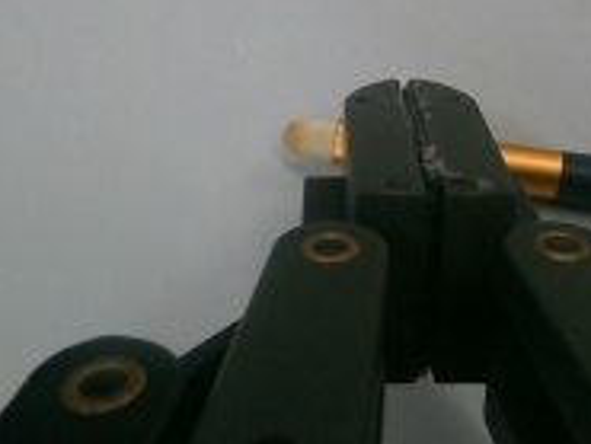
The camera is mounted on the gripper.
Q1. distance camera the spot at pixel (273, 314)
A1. The camera is 6.5cm from the spot at pixel (273, 314).

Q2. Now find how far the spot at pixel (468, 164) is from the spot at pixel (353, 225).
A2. Best guess: 1.6cm.

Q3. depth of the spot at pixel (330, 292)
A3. Looks like 6.8cm.

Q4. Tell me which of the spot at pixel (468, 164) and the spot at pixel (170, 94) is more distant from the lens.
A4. That's the spot at pixel (170, 94).

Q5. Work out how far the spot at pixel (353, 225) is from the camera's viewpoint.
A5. The depth is 7.9cm.

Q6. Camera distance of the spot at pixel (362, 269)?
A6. Maybe 7.1cm.

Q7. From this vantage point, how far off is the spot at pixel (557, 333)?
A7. Close to 6.1cm.

